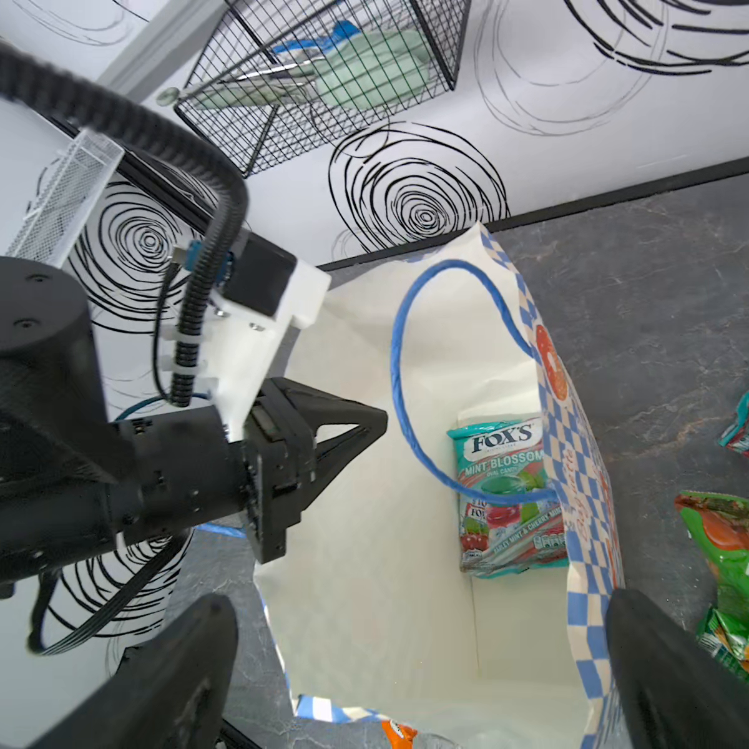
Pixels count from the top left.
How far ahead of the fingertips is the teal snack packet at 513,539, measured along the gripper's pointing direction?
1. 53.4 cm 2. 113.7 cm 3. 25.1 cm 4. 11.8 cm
3. 25.1 cm
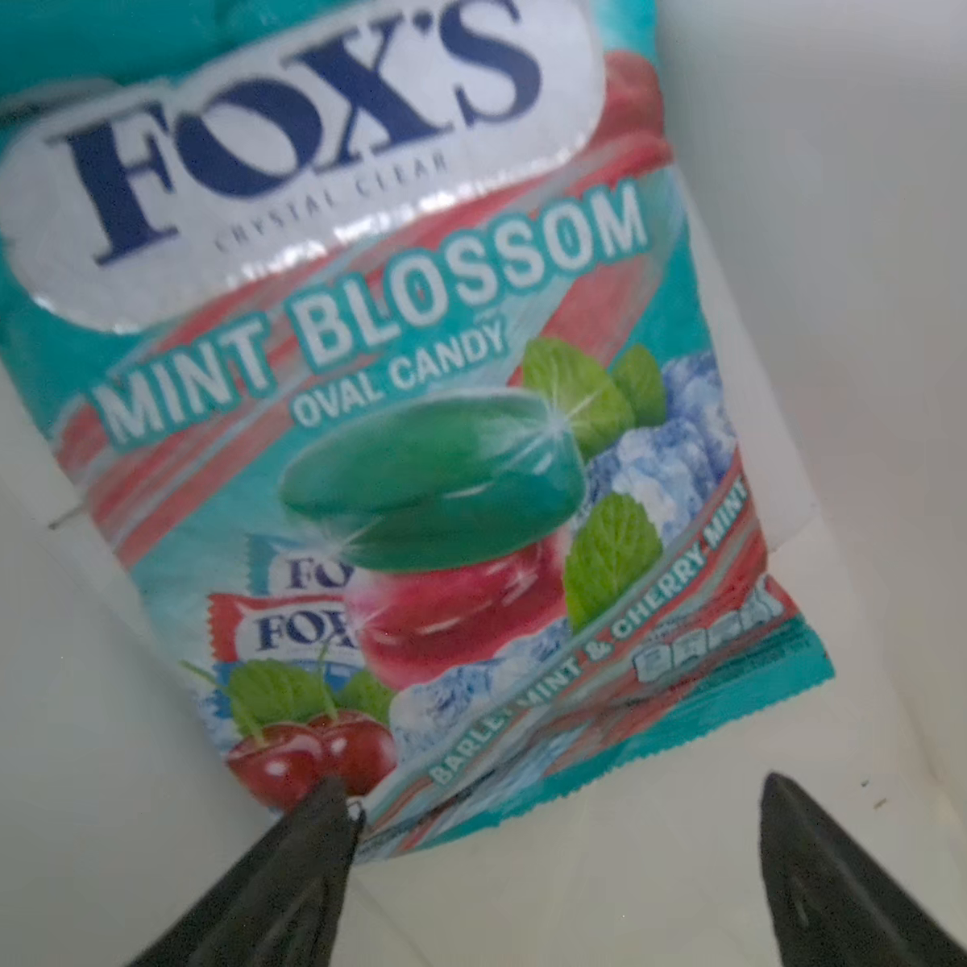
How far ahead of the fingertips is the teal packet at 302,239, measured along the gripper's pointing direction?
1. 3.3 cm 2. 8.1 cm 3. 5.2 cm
1. 3.3 cm
